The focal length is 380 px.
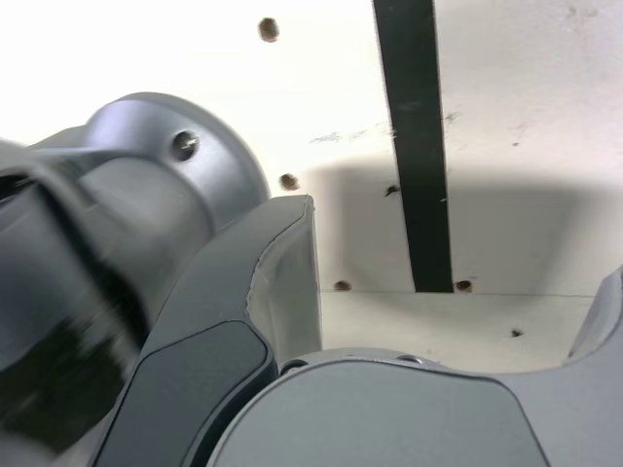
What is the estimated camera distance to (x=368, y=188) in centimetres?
17.6

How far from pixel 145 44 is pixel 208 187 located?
0.066m

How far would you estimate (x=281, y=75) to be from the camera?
155 millimetres

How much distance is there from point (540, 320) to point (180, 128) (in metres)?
0.201

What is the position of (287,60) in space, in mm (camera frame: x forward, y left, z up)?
(151, 8, 69)

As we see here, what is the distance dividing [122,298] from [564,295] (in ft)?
0.641

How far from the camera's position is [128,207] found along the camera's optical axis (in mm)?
146

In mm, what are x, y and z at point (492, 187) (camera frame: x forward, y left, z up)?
(159, -77, 20)

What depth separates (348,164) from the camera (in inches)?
6.73

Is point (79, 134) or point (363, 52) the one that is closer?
point (363, 52)

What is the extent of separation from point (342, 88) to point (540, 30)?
0.069 meters

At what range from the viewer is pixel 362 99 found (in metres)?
0.152

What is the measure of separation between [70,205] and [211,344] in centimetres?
8.8

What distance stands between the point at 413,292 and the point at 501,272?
45 mm

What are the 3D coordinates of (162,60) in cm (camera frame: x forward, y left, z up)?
(16.5, 6.4, 7.6)

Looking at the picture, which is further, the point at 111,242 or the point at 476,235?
the point at 476,235

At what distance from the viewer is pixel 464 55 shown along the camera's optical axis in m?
0.133

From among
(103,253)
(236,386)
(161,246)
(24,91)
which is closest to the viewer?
(236,386)

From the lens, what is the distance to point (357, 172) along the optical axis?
17.2cm

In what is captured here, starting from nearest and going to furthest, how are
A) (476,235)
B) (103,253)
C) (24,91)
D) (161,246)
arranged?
(103,253) < (161,246) < (476,235) < (24,91)

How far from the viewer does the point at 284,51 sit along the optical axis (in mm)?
149

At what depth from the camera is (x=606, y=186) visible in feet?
0.481

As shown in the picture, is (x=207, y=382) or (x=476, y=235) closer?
(x=207, y=382)
